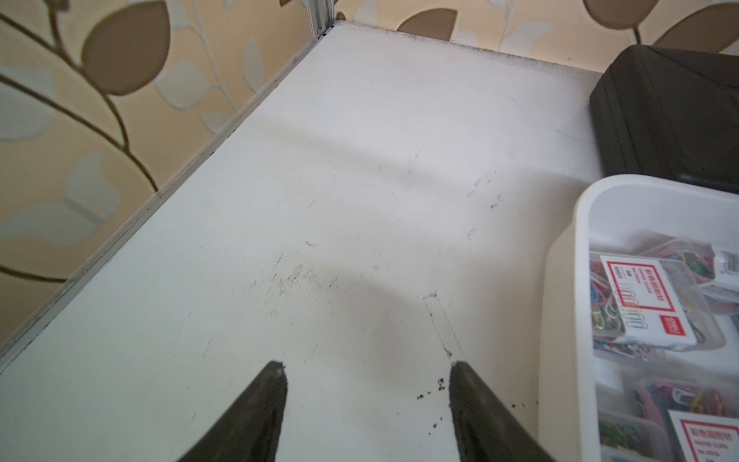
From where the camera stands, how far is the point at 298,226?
25.3 cm

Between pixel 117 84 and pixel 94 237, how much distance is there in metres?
0.157

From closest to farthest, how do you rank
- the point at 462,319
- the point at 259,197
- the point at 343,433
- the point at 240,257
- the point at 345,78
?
the point at 343,433 < the point at 462,319 < the point at 240,257 < the point at 259,197 < the point at 345,78

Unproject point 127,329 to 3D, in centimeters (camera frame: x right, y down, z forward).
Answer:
(-19.9, 7.6, 21.2)

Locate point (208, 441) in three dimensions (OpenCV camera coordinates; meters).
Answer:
(-0.038, 0.047, 0.061)

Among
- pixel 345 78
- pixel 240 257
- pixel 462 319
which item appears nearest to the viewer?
pixel 462 319

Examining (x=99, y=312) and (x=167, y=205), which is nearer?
(x=99, y=312)

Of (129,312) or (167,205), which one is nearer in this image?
(129,312)

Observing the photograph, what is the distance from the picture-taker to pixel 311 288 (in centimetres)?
22.3

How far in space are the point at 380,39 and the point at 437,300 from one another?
16.12 inches

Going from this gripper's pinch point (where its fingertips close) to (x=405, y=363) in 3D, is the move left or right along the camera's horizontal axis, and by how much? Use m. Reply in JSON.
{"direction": "right", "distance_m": 0.027}

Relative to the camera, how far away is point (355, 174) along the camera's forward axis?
0.283 meters

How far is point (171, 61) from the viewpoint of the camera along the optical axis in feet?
0.981

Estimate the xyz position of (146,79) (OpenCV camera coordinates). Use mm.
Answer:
(-245, -156, 284)

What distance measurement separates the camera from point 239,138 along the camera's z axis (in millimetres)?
318

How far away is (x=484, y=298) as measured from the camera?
214 mm

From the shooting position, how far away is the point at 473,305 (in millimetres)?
211

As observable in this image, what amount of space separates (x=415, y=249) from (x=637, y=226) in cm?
17.4

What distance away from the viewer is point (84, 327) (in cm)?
21.4

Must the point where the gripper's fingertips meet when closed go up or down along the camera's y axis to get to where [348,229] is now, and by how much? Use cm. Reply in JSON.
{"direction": "up", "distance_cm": 5.1}

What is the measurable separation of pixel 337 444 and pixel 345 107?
331 millimetres

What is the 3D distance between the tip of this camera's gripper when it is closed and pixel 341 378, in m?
0.109

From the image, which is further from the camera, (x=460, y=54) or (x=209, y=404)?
(x=460, y=54)

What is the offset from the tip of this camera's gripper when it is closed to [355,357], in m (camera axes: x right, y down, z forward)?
(-0.010, 0.040, 0.100)

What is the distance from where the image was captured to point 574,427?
123 mm

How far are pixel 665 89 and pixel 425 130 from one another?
0.218 m

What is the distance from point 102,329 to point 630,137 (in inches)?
19.32
